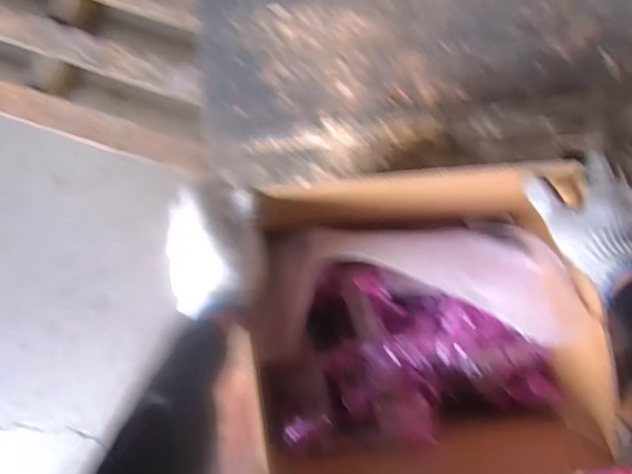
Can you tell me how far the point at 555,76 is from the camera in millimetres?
869

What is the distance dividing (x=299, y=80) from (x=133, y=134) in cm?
62.1

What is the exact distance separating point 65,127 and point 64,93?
0.083m

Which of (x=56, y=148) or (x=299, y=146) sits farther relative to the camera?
(x=56, y=148)

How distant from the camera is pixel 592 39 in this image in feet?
2.816

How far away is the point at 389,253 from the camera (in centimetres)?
66.9

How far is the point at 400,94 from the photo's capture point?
0.868 metres

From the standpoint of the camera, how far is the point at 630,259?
45.6 cm

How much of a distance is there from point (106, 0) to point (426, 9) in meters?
0.829

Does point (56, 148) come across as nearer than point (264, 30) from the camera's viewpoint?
No

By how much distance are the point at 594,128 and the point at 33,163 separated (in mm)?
1231

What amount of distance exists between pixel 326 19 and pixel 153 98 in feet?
2.007

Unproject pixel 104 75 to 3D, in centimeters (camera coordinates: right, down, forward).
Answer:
(-51.7, -38.9, 134.4)

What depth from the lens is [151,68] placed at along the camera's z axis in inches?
52.06

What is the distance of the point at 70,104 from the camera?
1.340 metres

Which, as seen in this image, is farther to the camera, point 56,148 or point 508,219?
point 56,148

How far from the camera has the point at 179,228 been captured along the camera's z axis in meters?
0.535

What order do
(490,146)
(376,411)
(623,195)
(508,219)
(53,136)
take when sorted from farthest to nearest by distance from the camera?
(53,136), (490,146), (508,219), (376,411), (623,195)

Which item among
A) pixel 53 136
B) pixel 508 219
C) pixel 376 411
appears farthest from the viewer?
pixel 53 136

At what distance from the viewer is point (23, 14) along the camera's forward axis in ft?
4.438

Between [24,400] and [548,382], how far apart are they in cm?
130.4

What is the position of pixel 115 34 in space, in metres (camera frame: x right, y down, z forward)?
(-0.493, -0.493, 1.358)

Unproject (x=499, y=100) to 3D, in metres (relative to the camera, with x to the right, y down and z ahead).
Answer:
(0.280, -0.208, 0.861)
